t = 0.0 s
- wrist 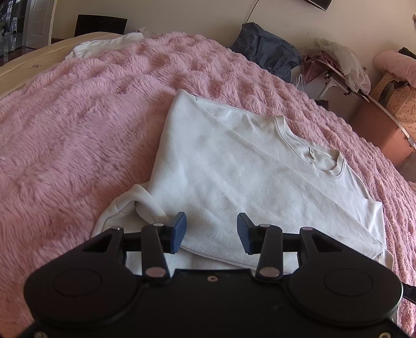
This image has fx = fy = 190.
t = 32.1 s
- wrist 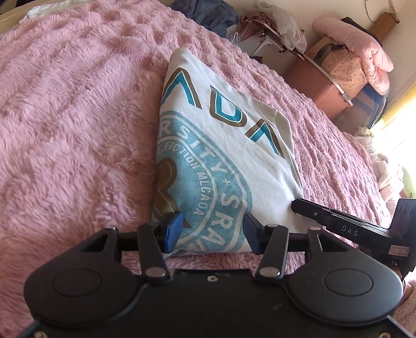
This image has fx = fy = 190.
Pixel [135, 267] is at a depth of 11.3 cm.
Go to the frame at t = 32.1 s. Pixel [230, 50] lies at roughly 66.5 cm from the camera.
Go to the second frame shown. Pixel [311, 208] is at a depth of 20.4 cm.
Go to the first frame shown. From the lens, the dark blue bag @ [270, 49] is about 117.0 cm away.
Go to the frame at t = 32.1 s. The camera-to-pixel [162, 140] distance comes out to 18.5 cm.
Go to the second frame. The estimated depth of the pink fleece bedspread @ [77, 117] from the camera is 14.9 cm.
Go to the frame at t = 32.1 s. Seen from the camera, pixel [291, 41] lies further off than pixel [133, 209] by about 97.6 cm.
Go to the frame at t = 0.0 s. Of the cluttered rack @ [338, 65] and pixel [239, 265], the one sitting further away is the cluttered rack @ [338, 65].
